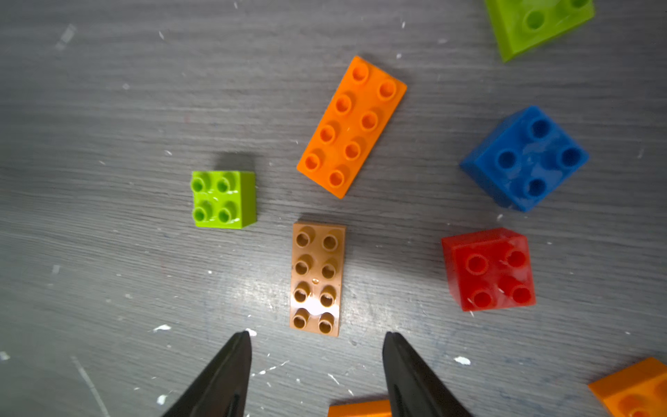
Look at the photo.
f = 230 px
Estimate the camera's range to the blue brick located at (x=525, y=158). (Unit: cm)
Approximately 10.1 centimetres
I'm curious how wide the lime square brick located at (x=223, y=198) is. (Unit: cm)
Approximately 3.6 centimetres
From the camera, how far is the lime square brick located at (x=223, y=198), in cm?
Approximately 13.8 centimetres
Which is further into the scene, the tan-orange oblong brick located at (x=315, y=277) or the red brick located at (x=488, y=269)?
The tan-orange oblong brick
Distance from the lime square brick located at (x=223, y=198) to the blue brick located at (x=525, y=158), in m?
Approximately 0.152 metres
